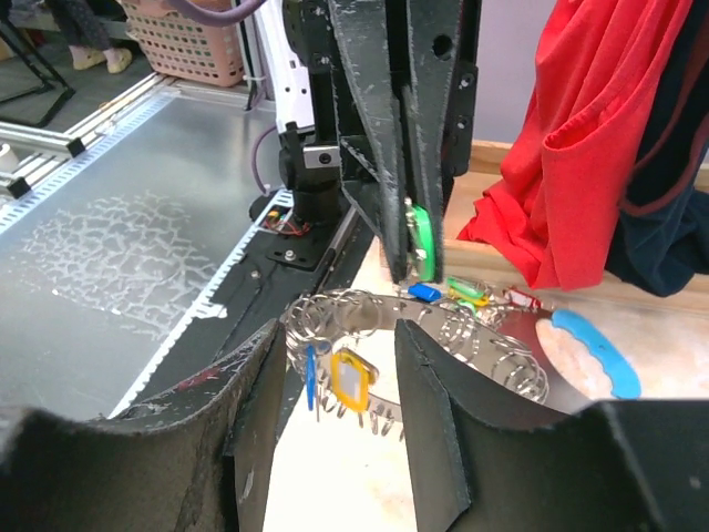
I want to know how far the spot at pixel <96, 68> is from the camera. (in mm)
2911 mm
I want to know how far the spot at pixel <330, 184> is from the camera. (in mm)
553 mm
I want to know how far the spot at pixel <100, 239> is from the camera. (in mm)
596 mm
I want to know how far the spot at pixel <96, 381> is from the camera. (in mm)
452 mm
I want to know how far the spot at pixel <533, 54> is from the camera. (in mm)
665 mm
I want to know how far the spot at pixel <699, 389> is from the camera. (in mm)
426 mm
